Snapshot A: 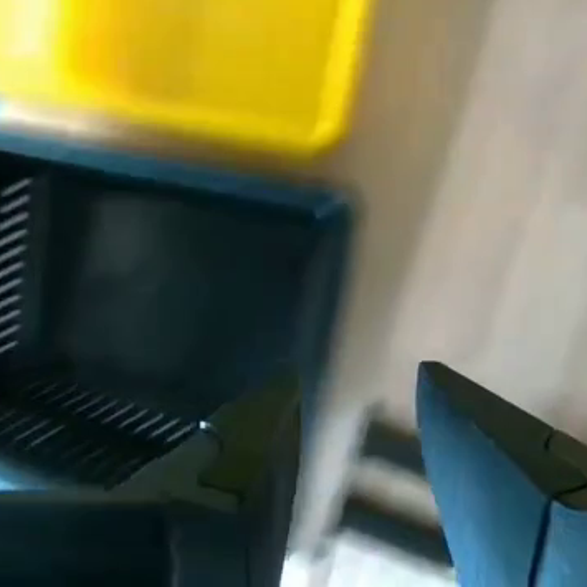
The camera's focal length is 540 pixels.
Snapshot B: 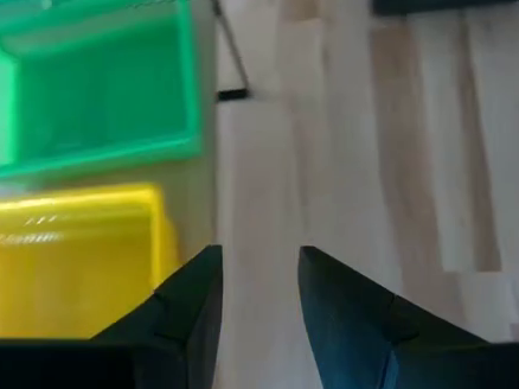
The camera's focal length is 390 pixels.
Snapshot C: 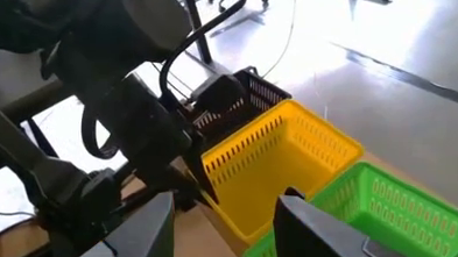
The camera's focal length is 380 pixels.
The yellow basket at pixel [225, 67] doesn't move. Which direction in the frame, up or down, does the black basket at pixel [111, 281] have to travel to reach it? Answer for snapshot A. up
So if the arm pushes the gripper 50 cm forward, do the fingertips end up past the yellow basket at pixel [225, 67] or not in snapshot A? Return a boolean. True
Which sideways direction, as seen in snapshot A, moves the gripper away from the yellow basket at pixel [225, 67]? right
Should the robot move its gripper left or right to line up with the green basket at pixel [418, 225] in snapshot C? right
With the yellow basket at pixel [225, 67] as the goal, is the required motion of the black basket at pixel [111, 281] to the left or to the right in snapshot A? right
